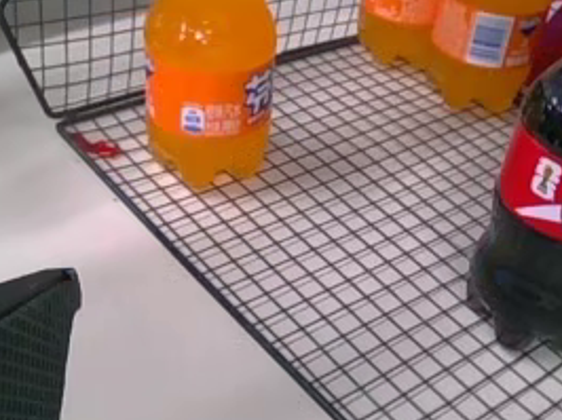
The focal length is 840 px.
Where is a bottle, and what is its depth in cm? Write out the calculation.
Position in the image: (205, 15)
Edge pixels: (151, 8), (269, 8)
Apparent size = 269 − 151 = 118 px
Real size ≈ 5.3 cm
Depth = focal length × real size / apparent size = 840 × 5.3 / 118 = 37.7 cm
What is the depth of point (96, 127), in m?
0.446
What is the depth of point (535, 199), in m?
0.307
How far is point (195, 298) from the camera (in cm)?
35.7
